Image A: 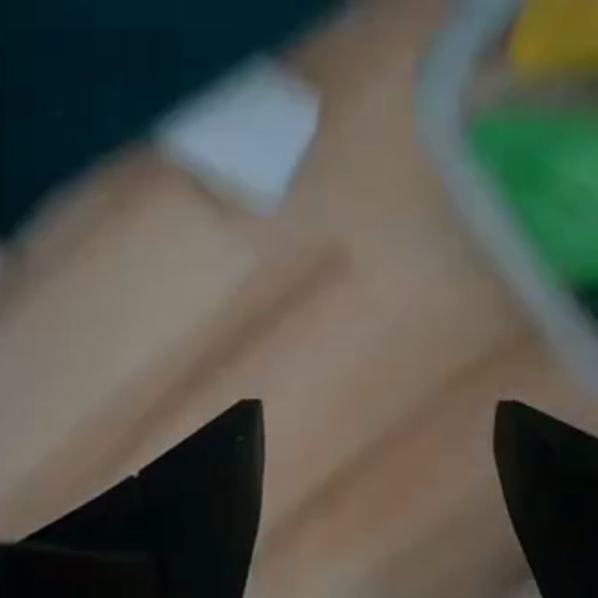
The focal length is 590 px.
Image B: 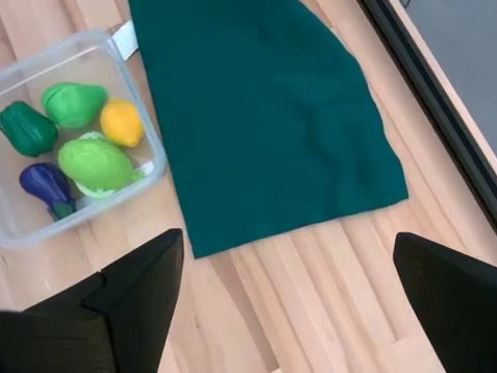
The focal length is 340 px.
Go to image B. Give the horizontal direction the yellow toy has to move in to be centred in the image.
right
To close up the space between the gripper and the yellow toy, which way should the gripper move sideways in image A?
right
